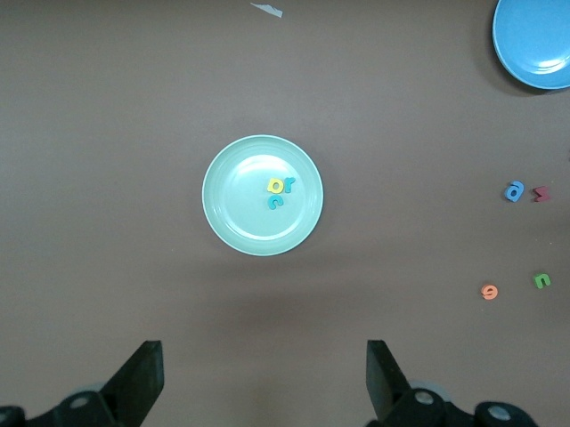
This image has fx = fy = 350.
1. What planar move lines the claw up with the green plate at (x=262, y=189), no forward motion? Report lengths in centimeters.
3 centimeters left, 7 centimeters up
2. What advance is still needed to bring the fingertips level with the green plate? Report lengths in centimeters.
approximately 43 centimeters
